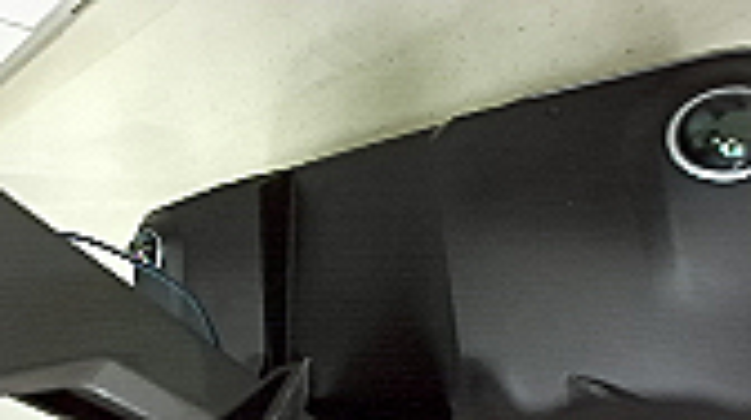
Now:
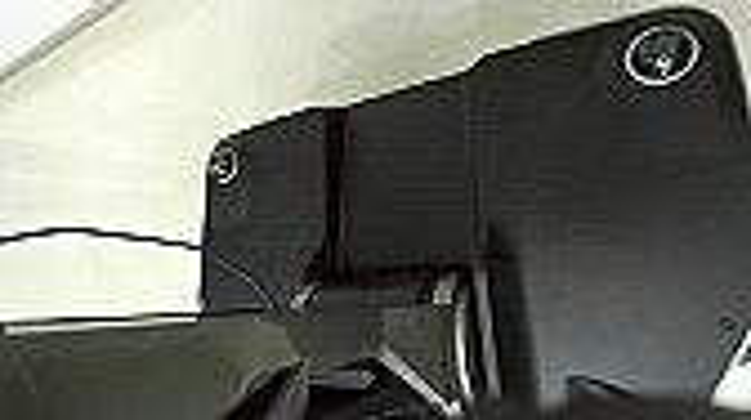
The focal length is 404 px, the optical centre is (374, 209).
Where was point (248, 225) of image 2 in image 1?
hidden
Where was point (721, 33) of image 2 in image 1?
out of view
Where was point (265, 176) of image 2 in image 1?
[196, 265]
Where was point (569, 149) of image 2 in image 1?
[583, 267]
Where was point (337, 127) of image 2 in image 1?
[279, 200]
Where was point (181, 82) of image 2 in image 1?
[132, 115]
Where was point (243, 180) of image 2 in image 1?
[172, 269]
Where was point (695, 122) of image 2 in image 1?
out of view
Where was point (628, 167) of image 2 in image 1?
[673, 299]
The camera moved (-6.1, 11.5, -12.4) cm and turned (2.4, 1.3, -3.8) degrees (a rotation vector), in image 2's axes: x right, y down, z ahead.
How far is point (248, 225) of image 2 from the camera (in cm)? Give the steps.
Match in image 1: hidden, so can't triangulate
Estimated depth ≈ 57.1 cm
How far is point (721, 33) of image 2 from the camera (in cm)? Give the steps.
Match in image 1: out of view, so can't triangulate
Estimated depth ≈ 34.7 cm
